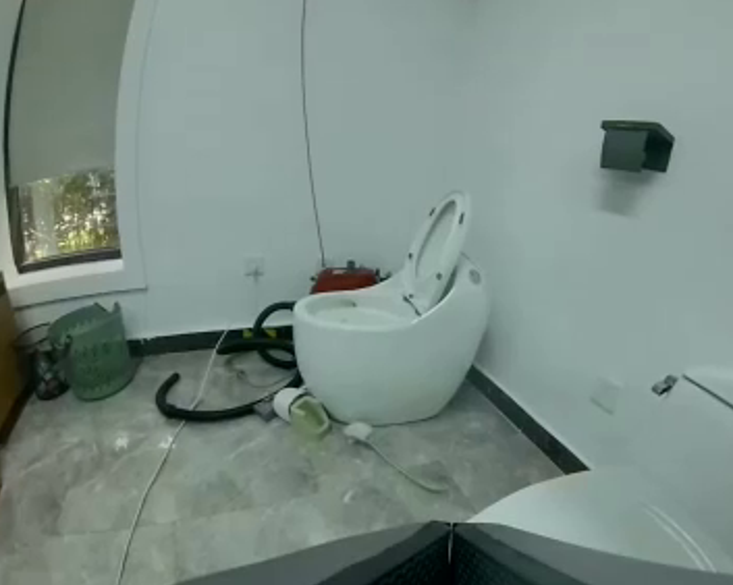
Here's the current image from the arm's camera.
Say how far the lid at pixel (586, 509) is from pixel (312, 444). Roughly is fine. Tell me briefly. Best guess: 0.9m.
